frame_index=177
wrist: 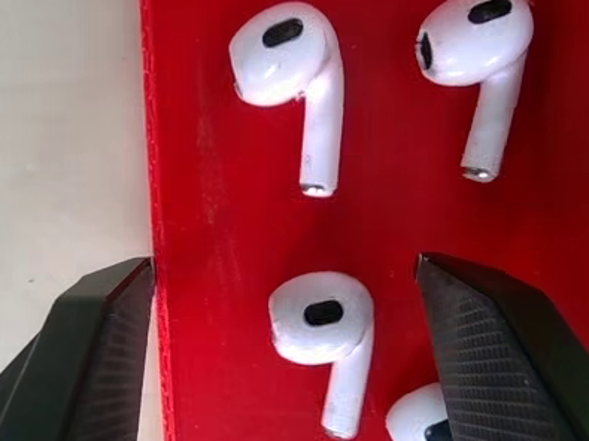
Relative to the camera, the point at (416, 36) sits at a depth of 0.116 m.
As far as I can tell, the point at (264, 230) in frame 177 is 0.117 m from the camera.
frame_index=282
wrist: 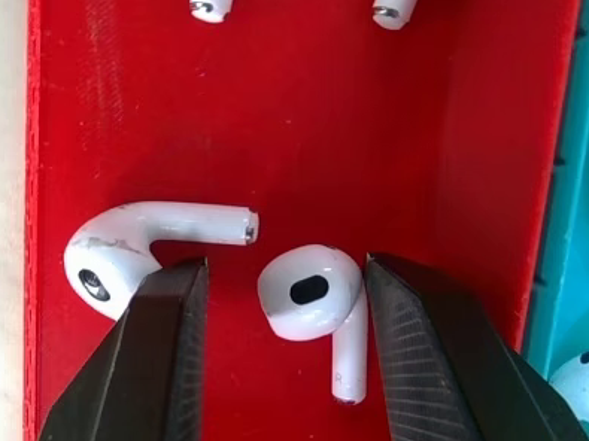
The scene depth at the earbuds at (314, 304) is 0.100 m.
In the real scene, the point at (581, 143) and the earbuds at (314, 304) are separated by 0.047 m, point to point.
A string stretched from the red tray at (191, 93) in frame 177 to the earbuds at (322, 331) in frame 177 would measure 0.051 m.
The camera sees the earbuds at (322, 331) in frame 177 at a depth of 0.105 m.
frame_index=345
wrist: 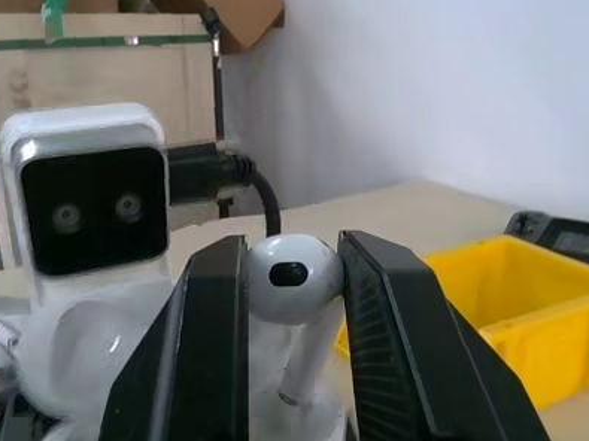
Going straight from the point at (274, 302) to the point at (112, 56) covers 1.038 m.
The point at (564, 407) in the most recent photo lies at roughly 0.416 m from the camera.
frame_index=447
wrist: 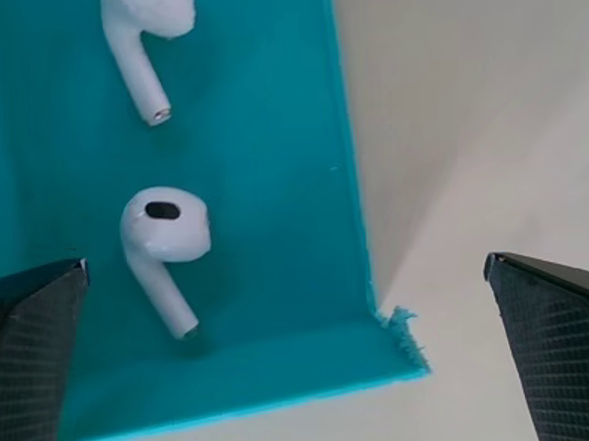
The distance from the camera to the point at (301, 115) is 0.139 m.
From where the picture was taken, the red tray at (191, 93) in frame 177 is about 0.113 m away.
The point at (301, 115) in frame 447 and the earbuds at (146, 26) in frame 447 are 0.040 m apart.
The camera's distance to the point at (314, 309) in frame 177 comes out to 0.106 m.
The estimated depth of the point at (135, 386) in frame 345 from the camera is 0.064 m.
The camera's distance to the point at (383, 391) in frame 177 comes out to 0.121 m.
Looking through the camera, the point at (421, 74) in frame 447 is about 0.148 m away.
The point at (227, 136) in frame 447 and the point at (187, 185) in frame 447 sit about 0.015 m from each other.
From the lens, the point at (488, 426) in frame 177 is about 0.076 m away.
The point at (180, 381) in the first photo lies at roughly 0.116 m from the camera.
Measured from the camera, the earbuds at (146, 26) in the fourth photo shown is 0.122 m away.
